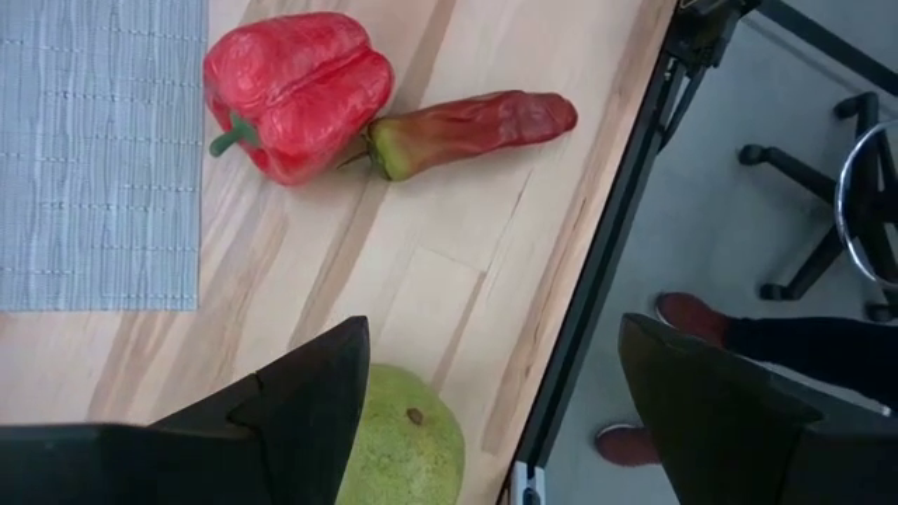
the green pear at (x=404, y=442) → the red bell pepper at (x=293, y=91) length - 158 mm
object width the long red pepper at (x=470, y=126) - 31 mm
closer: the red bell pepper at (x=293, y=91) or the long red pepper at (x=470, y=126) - The red bell pepper
